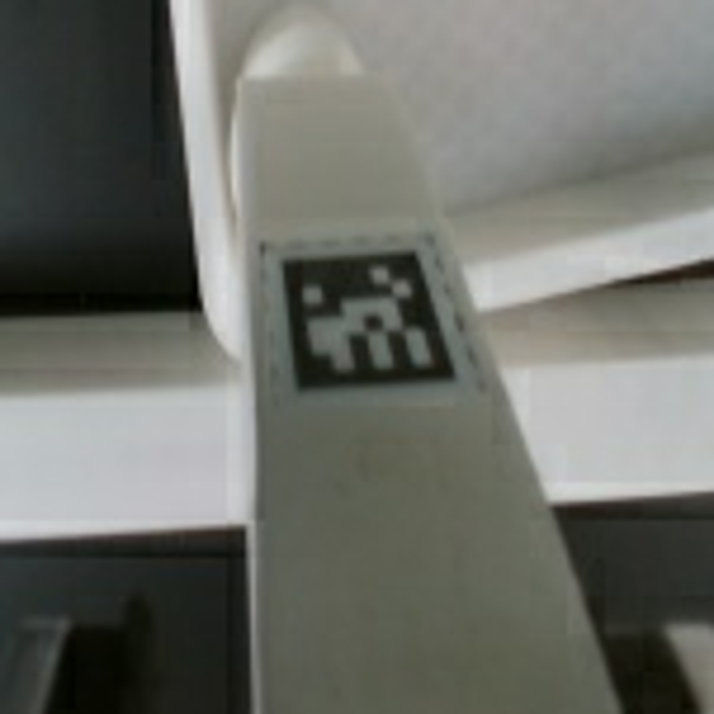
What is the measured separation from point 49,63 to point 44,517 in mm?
62

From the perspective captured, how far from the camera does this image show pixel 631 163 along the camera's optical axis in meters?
0.20

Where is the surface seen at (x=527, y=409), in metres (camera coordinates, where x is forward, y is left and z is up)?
(0.179, -0.040, -0.007)

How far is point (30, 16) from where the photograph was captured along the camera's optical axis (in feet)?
0.57

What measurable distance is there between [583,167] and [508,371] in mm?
42

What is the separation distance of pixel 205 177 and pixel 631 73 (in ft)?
0.36

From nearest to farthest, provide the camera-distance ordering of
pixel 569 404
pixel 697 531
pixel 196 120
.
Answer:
pixel 196 120
pixel 569 404
pixel 697 531

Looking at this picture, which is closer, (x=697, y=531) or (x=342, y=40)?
(x=342, y=40)

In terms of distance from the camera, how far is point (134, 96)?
18.2 centimetres

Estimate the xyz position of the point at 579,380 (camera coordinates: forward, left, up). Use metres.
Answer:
(0.179, -0.052, -0.003)

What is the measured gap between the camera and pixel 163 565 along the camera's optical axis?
0.21 meters

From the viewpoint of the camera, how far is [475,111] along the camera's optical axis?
189 mm

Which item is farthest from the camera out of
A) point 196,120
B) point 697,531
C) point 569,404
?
point 697,531

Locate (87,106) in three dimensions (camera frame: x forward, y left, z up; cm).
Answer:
(18.1, 6.7, 3.5)

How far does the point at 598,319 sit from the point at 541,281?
2.0cm

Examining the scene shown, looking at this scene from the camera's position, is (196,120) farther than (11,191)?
No

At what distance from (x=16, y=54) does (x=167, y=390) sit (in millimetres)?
62

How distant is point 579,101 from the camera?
0.19 metres

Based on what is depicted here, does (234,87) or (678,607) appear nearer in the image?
(234,87)

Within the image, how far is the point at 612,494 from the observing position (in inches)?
7.34

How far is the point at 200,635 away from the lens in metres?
0.22

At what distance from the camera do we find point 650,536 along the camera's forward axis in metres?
0.23

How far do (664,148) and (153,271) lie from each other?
0.13m
